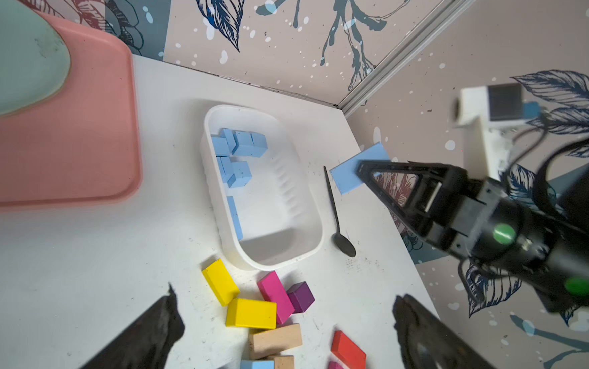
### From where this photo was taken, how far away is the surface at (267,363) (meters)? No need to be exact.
0.27

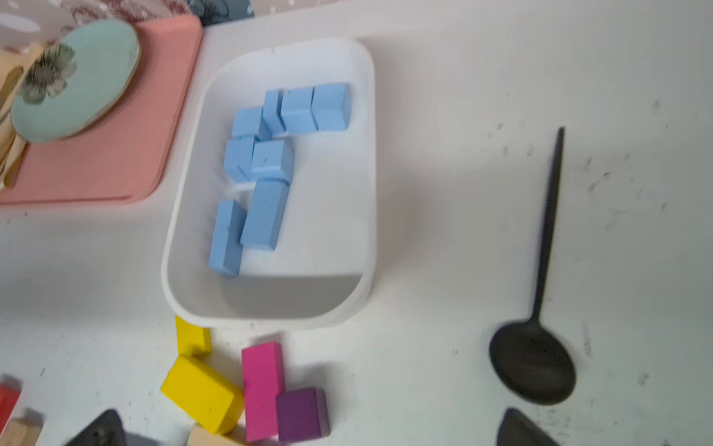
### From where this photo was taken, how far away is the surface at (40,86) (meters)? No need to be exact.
0.47

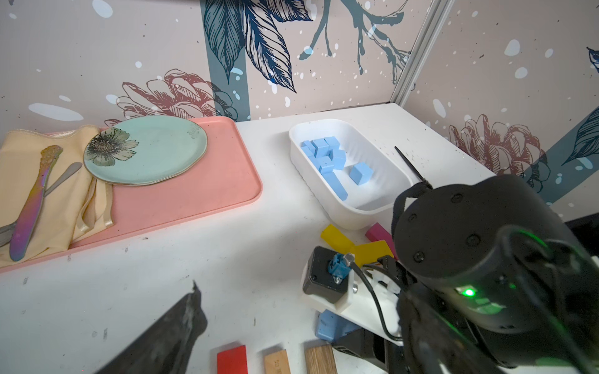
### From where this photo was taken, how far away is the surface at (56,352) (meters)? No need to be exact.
0.21

